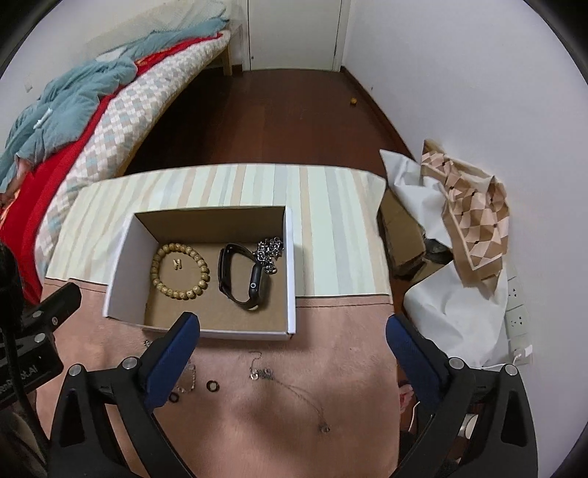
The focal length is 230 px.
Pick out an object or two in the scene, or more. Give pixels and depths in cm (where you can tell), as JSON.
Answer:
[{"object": "white cardboard box", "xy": [291, 272], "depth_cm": 18.5}, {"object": "silver chain", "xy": [270, 250]}, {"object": "black wristband", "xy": [254, 285], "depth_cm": 21.7}, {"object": "small gold letter charm", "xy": [177, 264], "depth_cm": 25.5}, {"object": "wooden bead bracelet", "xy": [158, 274]}, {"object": "power strip", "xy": [516, 313]}]

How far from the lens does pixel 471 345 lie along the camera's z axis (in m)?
0.432

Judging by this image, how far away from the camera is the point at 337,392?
201mm

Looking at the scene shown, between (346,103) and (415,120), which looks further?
(346,103)

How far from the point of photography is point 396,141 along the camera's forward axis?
108.0 cm

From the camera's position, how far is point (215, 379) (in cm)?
20.1

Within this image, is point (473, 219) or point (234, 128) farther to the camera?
point (234, 128)

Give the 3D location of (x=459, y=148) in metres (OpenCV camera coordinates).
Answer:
(0.628, -0.380, 0.617)

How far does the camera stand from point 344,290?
0.833 ft

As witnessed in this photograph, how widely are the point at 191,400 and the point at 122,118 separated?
0.691 m

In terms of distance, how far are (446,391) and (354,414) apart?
188 millimetres

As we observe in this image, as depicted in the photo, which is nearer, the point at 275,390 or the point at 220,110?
the point at 275,390

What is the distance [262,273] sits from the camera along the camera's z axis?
22.9 cm

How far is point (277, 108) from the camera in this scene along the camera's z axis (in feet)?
4.080

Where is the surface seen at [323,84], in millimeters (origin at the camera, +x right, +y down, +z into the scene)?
(256, -1374, 1500)

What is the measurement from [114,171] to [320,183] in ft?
1.624

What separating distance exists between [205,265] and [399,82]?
4.372ft

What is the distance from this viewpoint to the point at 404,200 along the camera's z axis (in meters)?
0.644
